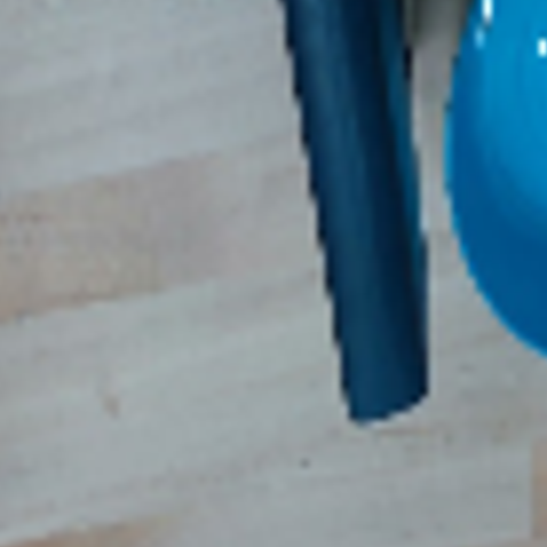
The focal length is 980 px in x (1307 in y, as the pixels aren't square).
the surface at (130,479) distance from lens = 421 mm
the surface at (11,455) z-depth = 421 mm
the surface at (313,384) range from camera = 402 mm
the surface at (194,400) distance from the surface at (11,455) = 81 mm
the surface at (321,344) depth = 398 mm
the surface at (527,146) ↔ the surface at (130,479) distance = 195 mm
